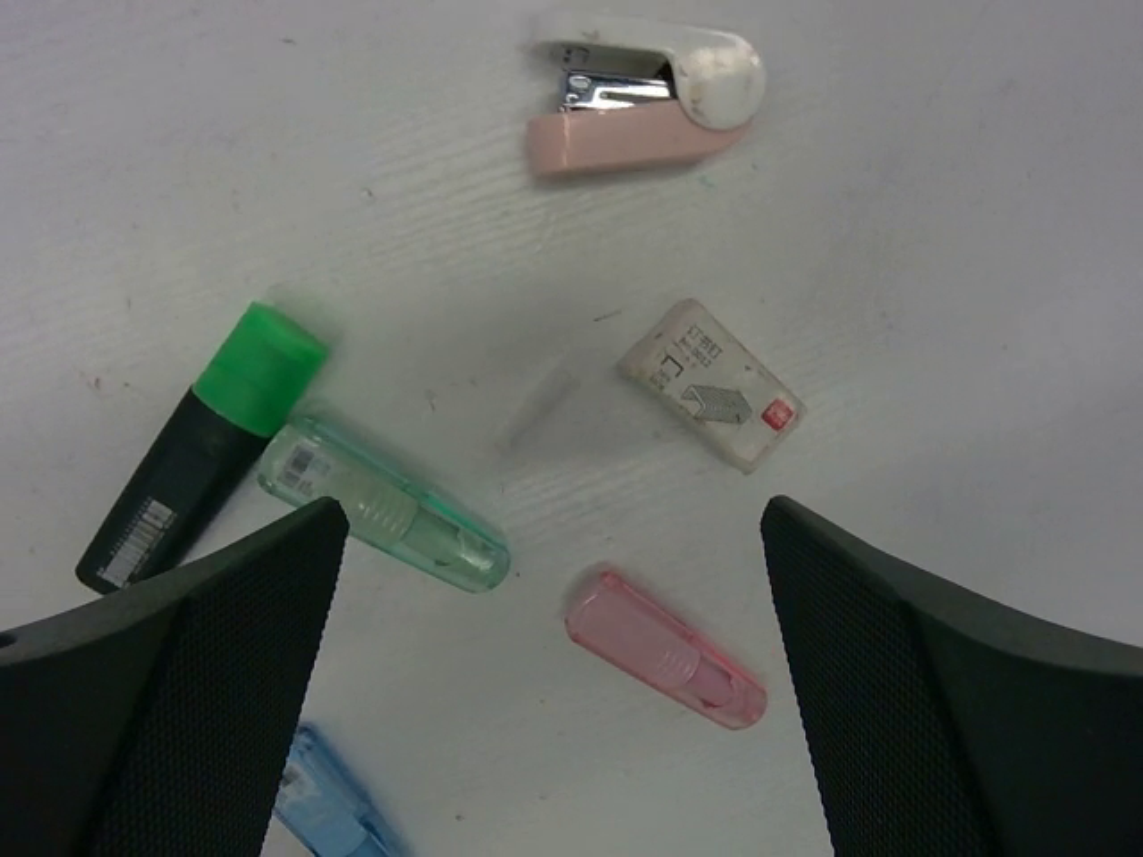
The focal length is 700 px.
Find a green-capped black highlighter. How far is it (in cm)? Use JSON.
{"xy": [200, 447], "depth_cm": 20.5}
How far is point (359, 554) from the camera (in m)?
0.234
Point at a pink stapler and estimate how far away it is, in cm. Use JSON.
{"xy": [643, 102], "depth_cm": 19.5}
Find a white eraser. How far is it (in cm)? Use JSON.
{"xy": [713, 384], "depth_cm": 22.0}
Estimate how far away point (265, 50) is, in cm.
19.8
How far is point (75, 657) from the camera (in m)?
0.074
